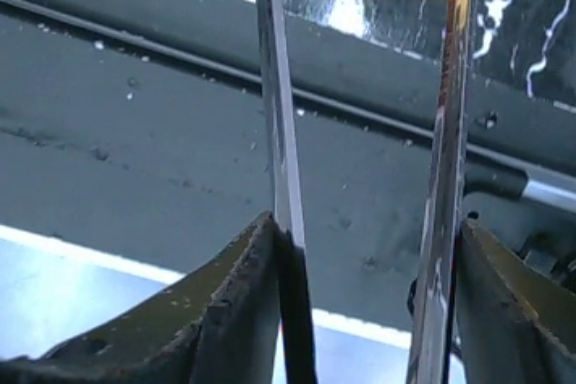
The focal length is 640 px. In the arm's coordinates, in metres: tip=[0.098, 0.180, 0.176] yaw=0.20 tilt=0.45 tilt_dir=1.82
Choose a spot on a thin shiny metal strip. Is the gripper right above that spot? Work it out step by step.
Thin shiny metal strip: at (296, 318)
Where the gripper would land: (381, 45)
Error right in the picture ≈ -0.013 m
Error up in the picture ≈ -0.005 m
Picture right, in the arm's axes = (cos(yaw), sin(yaw)) = (cos(0.20), sin(0.20)) = (0.980, 0.199)
Picture up, in the arm's axes = (-sin(yaw), cos(yaw)) = (-0.199, 0.980)
Move = error right × picture right + error up × picture up = -0.013 × (0.980, 0.199) + (-0.005) × (-0.199, 0.980) = (-0.012, -0.007) m
Goal = tip + move = (0.098, 0.180) + (-0.012, -0.007) = (0.086, 0.173) m
Distance to move = √((-0.012)² + (-0.007)²) = 0.014 m
Lined up (within 0.02 m)? 0.014 < 0.02, so yes
